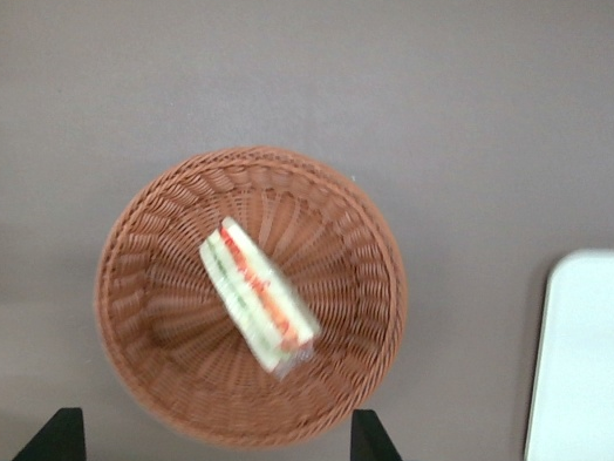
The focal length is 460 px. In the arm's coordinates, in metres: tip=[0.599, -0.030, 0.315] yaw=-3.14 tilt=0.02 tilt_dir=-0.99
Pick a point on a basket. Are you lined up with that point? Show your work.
Basket: at (177, 351)
Going straight down, the gripper lands at: (242, 291)
Offset right in the image ≈ -0.072 m
Offset up in the image ≈ -0.080 m
Image right, in the arm's axes = (cos(yaw), sin(yaw)) = (cos(-3.14), sin(-3.14)) = (-1.000, -0.002)
Image up, in the arm's axes = (-sin(yaw), cos(yaw)) = (0.002, -1.000)
Move = offset right · image right + offset up · image up = -0.072 · (-1.000, -0.002) + (-0.080) · (0.002, -1.000) = (0.072, 0.080) m
Goal = tip + move = (0.599, -0.030) + (0.072, 0.080) = (0.671, 0.050) m
Distance to move = √(0.072² + 0.080²) = 0.108 m
Lined up (within 0.02 m)? 0.108 ≥ 0.02, so no
